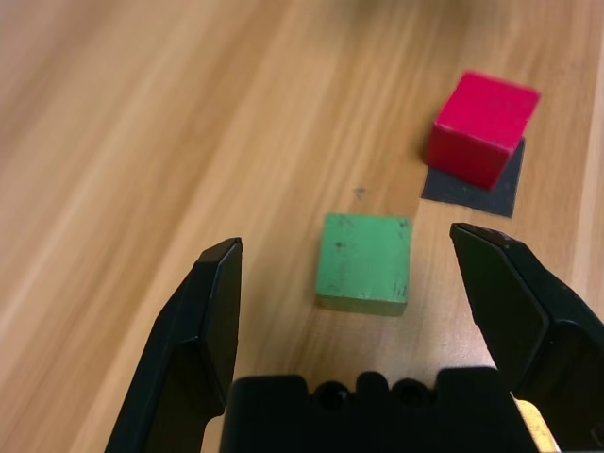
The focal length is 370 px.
Seen from the camera, the green block at (365, 260) lies at a depth of 17 centimetres.
Of the spot at pixel (566, 181) and the spot at pixel (118, 92), the more remote from the camera is the spot at pixel (118, 92).
The spot at pixel (540, 208) sits 20 centimetres from the camera.
Measured from the camera, the spot at pixel (147, 86) is 30 centimetres away.
The spot at pixel (364, 242) lies at roughly 17 centimetres from the camera.
Comparing the spot at pixel (257, 27) with the spot at pixel (445, 246), the nearer to the camera is the spot at pixel (445, 246).
